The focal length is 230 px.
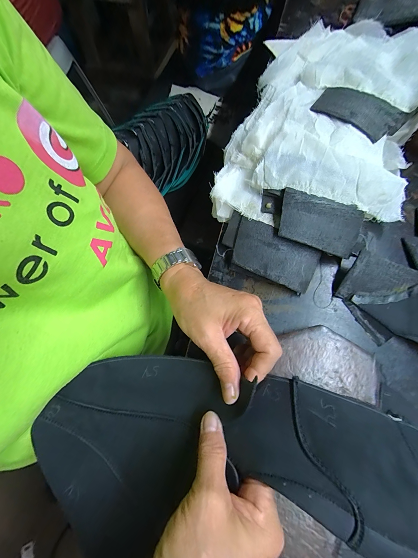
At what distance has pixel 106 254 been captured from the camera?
8.42 inches

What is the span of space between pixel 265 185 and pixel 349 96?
0.191 metres

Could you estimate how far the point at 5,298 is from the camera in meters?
0.153

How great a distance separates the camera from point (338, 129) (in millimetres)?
312

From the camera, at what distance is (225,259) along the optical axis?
12.58 inches

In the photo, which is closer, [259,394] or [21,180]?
[21,180]

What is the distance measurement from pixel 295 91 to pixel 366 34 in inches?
8.85

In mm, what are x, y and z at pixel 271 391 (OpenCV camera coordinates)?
(55, 98, 205)

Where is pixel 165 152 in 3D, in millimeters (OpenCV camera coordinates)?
(-100, -292, 526)

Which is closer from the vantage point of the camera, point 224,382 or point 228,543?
point 228,543

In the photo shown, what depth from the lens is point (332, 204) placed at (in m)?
0.282

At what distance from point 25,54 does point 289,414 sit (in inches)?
13.27

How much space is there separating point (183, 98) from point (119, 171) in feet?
1.525

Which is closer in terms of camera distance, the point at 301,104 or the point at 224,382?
the point at 224,382

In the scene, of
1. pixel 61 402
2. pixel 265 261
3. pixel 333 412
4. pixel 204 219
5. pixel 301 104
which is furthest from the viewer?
pixel 204 219

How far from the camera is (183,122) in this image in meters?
0.569

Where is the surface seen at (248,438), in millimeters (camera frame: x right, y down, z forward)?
(32, 130, 191)

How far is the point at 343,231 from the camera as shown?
0.941ft

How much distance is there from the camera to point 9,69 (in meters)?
0.153

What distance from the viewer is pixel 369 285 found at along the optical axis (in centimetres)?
28.2

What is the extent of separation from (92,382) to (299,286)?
9.99 inches

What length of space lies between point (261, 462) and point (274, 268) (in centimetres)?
19.4

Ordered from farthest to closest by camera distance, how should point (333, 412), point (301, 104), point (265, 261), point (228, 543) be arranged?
1. point (301, 104)
2. point (265, 261)
3. point (333, 412)
4. point (228, 543)
